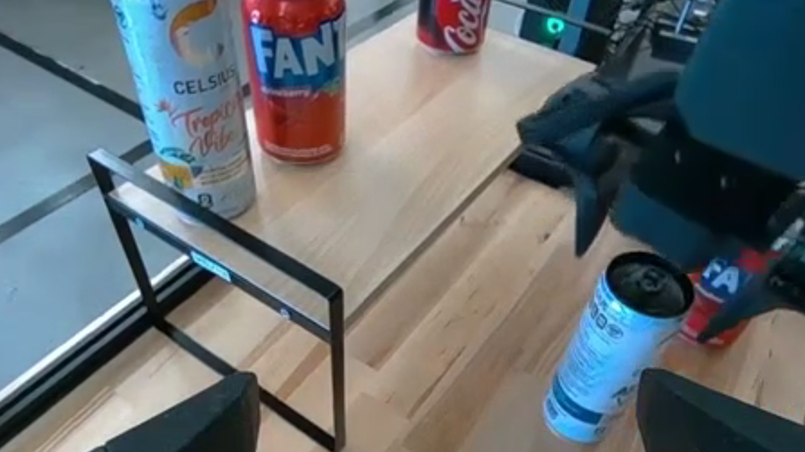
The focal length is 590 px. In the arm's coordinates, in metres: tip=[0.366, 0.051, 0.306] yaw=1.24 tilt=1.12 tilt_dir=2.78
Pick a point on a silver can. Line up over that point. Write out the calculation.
Silver can: at (642, 294)
Spot straight below the gripper: below the image
Offset right in the image ≈ 0.147 m
Offset up in the image ≈ 0.186 m
Image right, in the arm's axes = (cos(yaw), sin(yaw)) = (cos(1.24), sin(1.24)) = (0.325, 0.946)
Image up, in the arm's axes = (-sin(yaw), cos(yaw)) = (-0.946, 0.325)
Move = offset right × image right + offset up × image up = 0.147 × (0.325, 0.946) + 0.186 × (-0.946, 0.325) = (-0.128, 0.200) m
New position = tip + move = (0.366, 0.051) + (-0.128, 0.200) = (0.238, 0.251) m
Length of the move = √((-0.128)² + 0.200²) = 0.237 m
Lined up before the move (within 0.02 m)? 0.237 ≥ 0.02, so no
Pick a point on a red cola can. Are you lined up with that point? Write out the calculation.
Red cola can: at (719, 283)
Spot straight below the gripper: below the image
Offset right in the image ≈ 0.265 m
Offset up in the image ≈ 0.276 m
Image right, in the arm's axes = (cos(yaw), sin(yaw)) = (cos(1.24), sin(1.24)) = (0.325, 0.946)
Image up, in the arm's axes = (-sin(yaw), cos(yaw)) = (-0.946, 0.325)
Move = offset right × image right + offset up × image up = 0.265 × (0.325, 0.946) + 0.276 × (-0.946, 0.325) = (-0.175, 0.340) m
New position = tip + move = (0.366, 0.051) + (-0.175, 0.340) = (0.191, 0.391) m
Length of the move = √((-0.175)² + 0.340²) = 0.382 m
Lined up (within 0.02 m)? 0.382 ≥ 0.02, so no
